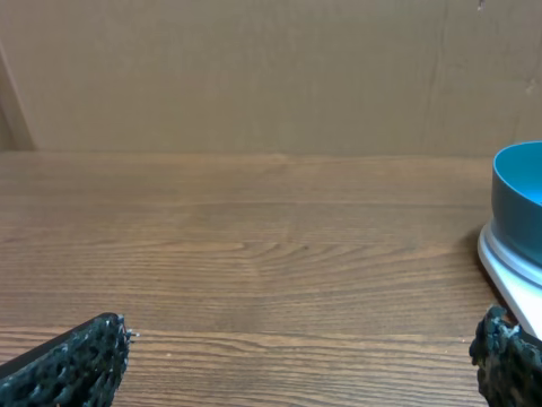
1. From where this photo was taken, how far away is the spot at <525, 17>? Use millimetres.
~472 millimetres
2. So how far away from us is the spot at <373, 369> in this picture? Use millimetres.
~264 millimetres
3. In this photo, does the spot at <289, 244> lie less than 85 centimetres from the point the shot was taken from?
yes
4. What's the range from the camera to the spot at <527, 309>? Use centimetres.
~27.3 centimetres
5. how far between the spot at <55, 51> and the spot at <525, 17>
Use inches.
~27.0 inches
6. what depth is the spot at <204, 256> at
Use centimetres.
~39.3 centimetres
